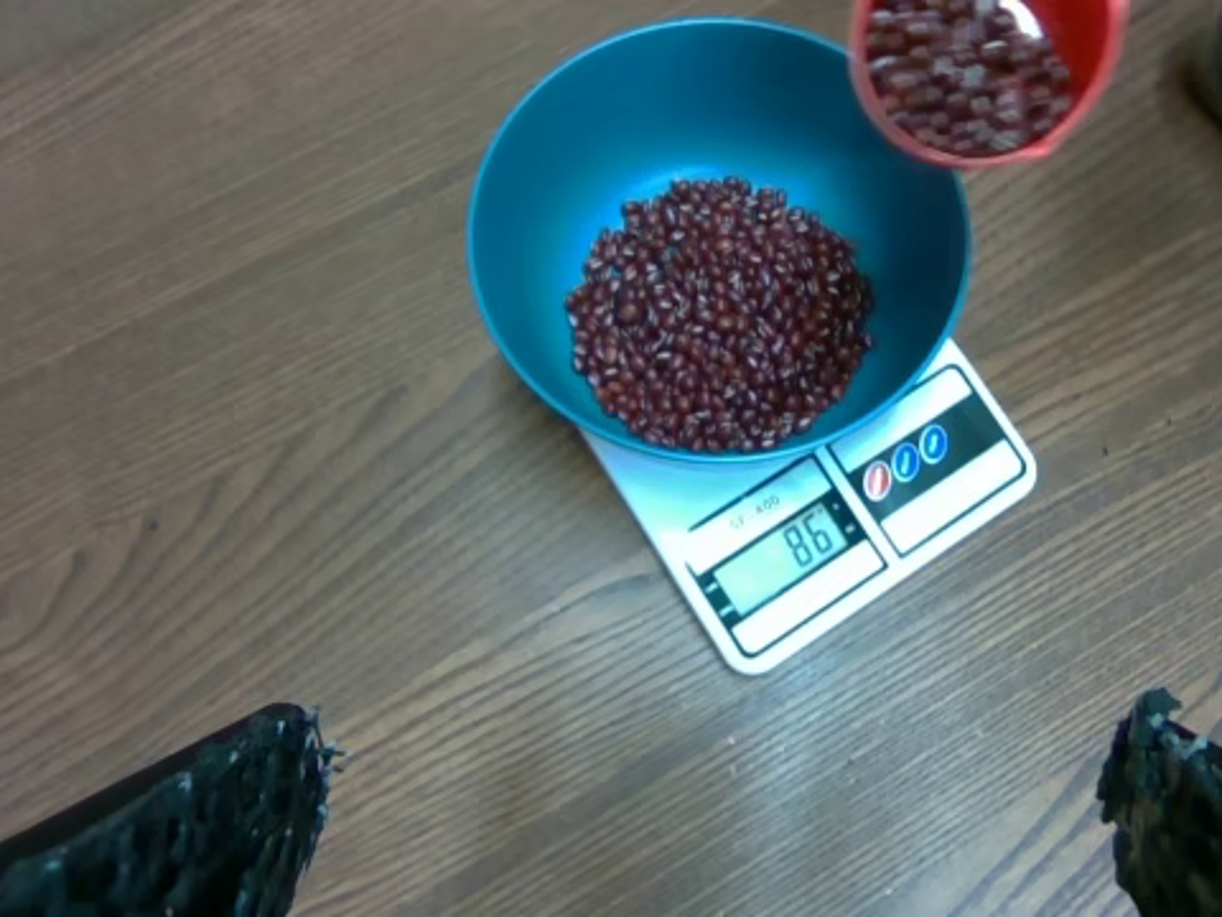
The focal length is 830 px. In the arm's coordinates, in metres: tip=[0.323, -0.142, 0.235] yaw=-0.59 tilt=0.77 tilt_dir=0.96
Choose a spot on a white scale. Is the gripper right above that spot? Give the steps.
White scale: pixel (787, 536)
Going straight down, the gripper lands at: (709, 739)
Offset right in the image ≈ 0.030 m
Offset up in the image ≈ 0.078 m
Image right, in the arm's axes = (cos(yaw), sin(yaw)) = (cos(-0.59), sin(-0.59)) = (0.831, -0.556)
Image up, in the arm's axes = (-sin(yaw), cos(yaw)) = (0.556, 0.831)
Move = offset right × image right + offset up × image up = 0.030 × (0.831, -0.556) + 0.078 × (0.556, 0.831) = (0.068, 0.048) m
New position = tip + move = (0.323, -0.142) + (0.068, 0.048) = (0.391, -0.094) m
Length of the move = √(0.068² + 0.048²) = 0.083 m
Lined up (within 0.02 m)? 0.083 ≥ 0.02, so no
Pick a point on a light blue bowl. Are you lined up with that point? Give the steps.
Light blue bowl: pixel (703, 98)
Going straight down, the gripper lands at: (709, 739)
Offset right in the image ≈ -0.007 m
Offset up in the image ≈ 0.240 m
Image right, in the arm's axes = (cos(yaw), sin(yaw)) = (cos(-0.59), sin(-0.59)) = (0.831, -0.556)
Image up, in the arm's axes = (-sin(yaw), cos(yaw)) = (0.556, 0.831)
Move = offset right × image right + offset up × image up = -0.007 × (0.831, -0.556) + 0.240 × (0.556, 0.831) = (0.128, 0.203) m
New position = tip + move = (0.323, -0.142) + (0.128, 0.203) = (0.451, 0.061) m
Length of the move = √(0.128² + 0.203²) = 0.240 m
Lined up (within 0.02 m)? 0.240 ≥ 0.02, so no
